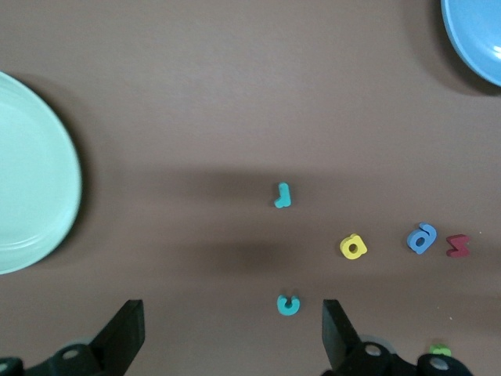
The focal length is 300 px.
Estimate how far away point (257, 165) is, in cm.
31.3
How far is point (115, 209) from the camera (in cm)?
31.2
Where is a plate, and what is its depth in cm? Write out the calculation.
Location: (41, 176)
Edges: (40, 99), (40, 259)
Apparent size = 259 - 99 = 160 px
Actual size ≈ 15.0 cm
Depth = focal length · actual size / apparent size = 300 · 15.0 / 160 = 28.1 cm
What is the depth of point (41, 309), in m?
0.328
